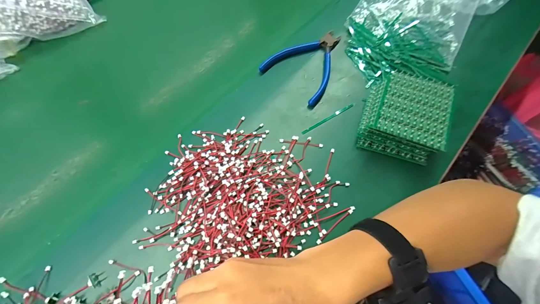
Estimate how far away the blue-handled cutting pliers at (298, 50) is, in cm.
39.1
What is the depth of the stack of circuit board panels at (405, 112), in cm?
32.1
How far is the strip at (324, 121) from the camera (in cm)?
35.4
